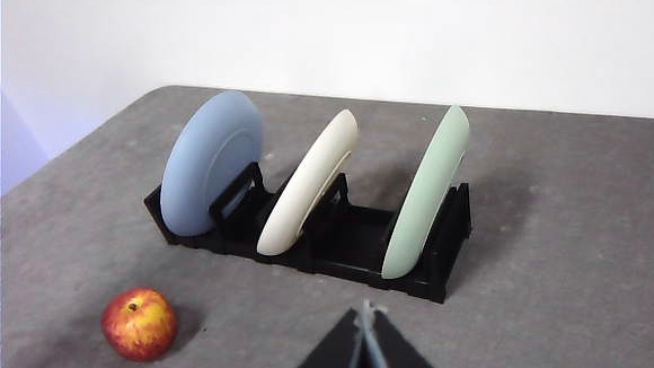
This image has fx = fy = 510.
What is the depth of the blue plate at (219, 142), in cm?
61.3
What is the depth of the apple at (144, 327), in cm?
55.1
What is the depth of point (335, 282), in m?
0.600
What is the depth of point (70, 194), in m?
0.839
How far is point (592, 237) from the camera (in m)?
0.585
